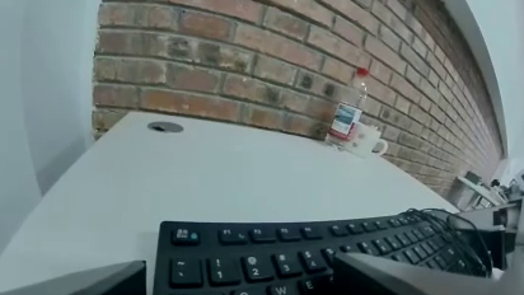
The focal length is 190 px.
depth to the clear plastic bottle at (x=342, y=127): 0.446m
